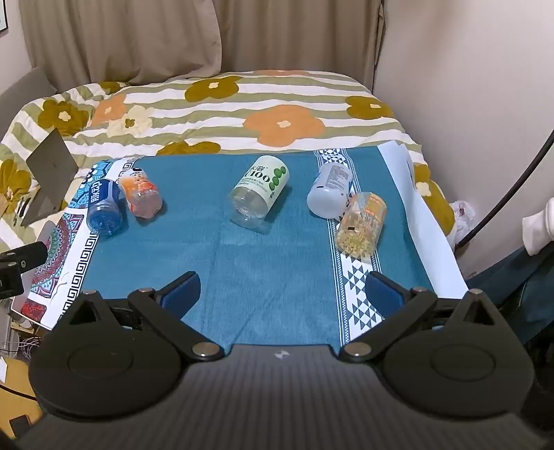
1. i need the depth for the point at <256, 289>
Reply in plain English.
In this image, the depth of the point at <256, 289> is roughly 13.0 in.
2. From the camera, how far is the point at <452, 70>? Reply in plain English.
From the viewpoint of this photo, the point at <452, 70> is 24.7 in away.
3. Is it the case that the point at <297, 292> is closer to the camera than the point at <202, 101>? Return a boolean.
True
4. Taking depth into account, what's the distance between the point at <438, 249> and the point at <452, 70>? Reply in plain English.
The direct distance between the point at <438, 249> and the point at <452, 70> works out to 29.2 in.
5. camera to the point at <186, 5> distance pls
Reply in plain English.
The camera sees the point at <186, 5> at a depth of 37.0 in.
6. Give the 3D distance separating the point at <297, 292> and the point at <439, 318>. Reply in plain English.
The actual distance between the point at <297, 292> and the point at <439, 318> is close to 10.3 in.
